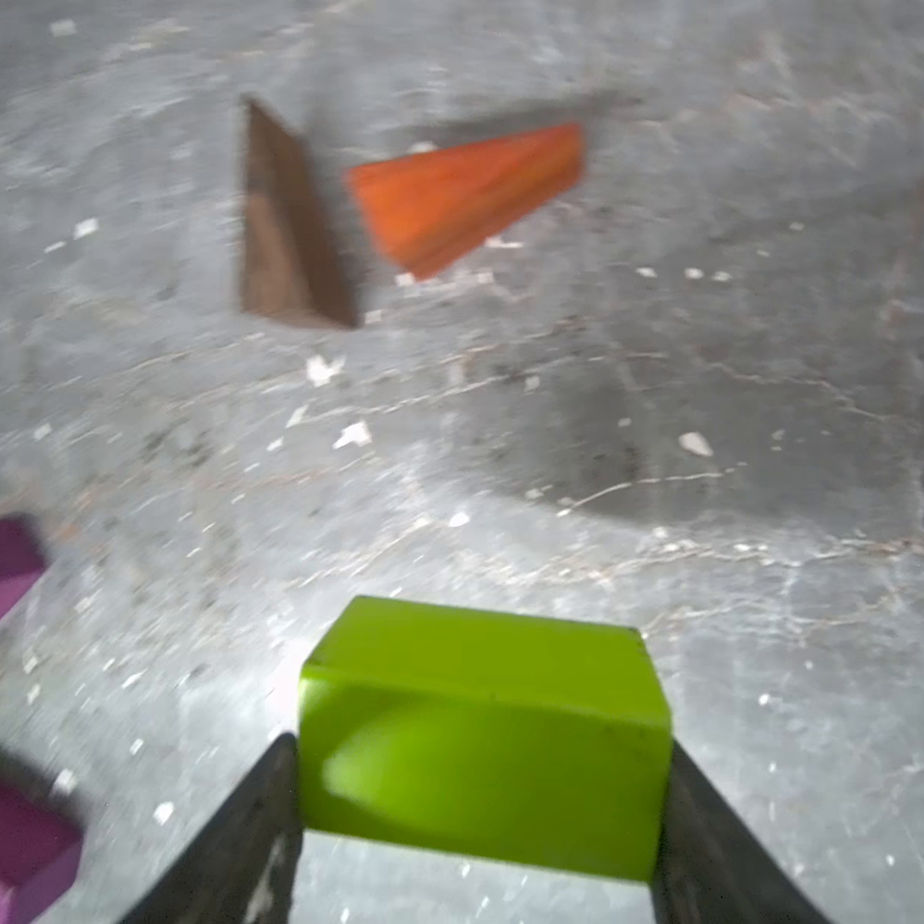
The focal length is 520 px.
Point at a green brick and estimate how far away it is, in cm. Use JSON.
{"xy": [488, 726], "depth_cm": 8.6}
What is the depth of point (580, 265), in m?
0.16
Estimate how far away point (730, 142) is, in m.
0.15
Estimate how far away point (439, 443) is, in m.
0.17
